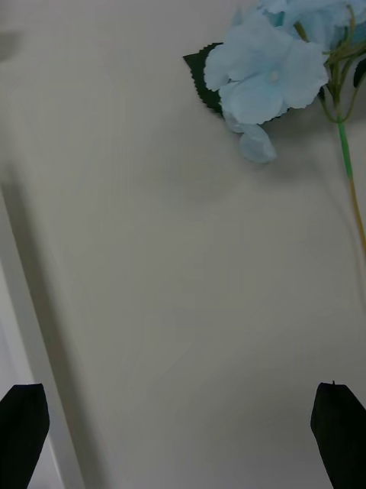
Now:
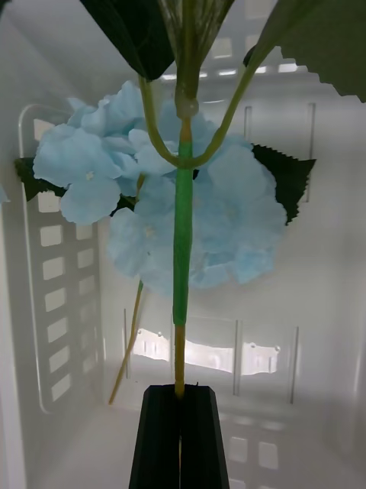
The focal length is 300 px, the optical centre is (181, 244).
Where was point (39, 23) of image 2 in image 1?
out of view
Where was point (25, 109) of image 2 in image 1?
out of view
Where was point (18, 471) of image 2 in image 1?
out of view
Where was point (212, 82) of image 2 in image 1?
out of view
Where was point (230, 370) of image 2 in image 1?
out of view
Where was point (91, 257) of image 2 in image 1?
out of view
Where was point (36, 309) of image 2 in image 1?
out of view
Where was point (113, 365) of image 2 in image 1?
out of view
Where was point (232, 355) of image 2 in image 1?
out of view
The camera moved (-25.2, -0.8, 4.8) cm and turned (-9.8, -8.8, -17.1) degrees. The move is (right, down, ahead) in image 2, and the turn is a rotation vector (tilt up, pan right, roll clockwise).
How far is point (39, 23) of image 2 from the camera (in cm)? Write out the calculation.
Same point in image 1: out of view, so can't triangulate
Estimated depth ≈ 18.3 cm
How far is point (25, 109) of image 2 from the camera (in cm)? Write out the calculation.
Same point in image 1: out of view, so can't triangulate
Estimated depth ≈ 19.4 cm
